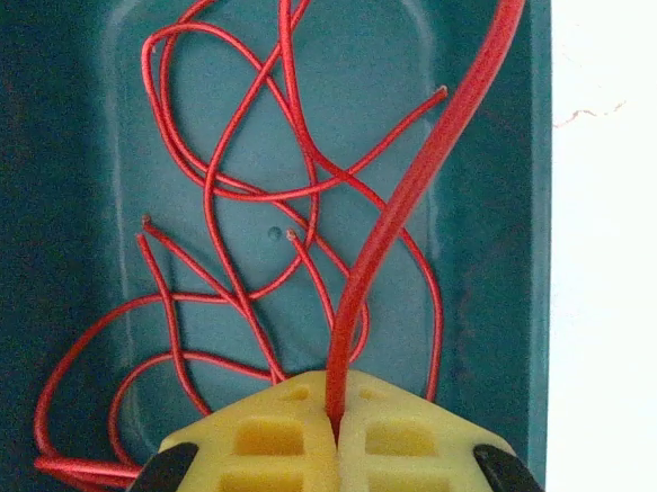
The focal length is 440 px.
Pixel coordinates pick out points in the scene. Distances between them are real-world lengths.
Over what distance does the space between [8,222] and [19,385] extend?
0.051 m

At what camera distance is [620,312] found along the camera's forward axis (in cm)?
18.9

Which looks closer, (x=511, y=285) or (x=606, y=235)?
(x=511, y=285)

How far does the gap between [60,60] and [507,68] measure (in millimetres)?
152

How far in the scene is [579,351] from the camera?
0.626ft

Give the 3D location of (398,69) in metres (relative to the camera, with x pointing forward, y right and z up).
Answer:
(0.175, 0.028, 0.071)

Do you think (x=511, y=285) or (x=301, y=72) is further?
(x=301, y=72)

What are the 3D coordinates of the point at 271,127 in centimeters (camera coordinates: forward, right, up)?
(17.8, -2.3, 4.8)

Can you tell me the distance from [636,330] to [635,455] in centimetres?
5.6

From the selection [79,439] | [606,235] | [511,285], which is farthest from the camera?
[606,235]

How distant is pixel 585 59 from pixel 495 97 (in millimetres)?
75

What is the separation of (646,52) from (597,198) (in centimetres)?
6.3

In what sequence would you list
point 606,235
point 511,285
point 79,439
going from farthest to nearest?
point 606,235 > point 79,439 > point 511,285

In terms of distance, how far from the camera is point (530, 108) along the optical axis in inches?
4.65

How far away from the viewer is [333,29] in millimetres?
173

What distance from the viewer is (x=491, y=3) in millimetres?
131

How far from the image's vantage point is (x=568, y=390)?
192mm

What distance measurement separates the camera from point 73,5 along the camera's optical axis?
0.158 meters

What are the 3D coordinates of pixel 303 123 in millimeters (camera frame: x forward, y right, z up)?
(173, -10, 48)

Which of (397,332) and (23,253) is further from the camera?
(397,332)

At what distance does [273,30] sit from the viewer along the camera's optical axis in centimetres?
17.3

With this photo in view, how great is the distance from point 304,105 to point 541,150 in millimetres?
94

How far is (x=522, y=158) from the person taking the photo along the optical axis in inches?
4.86
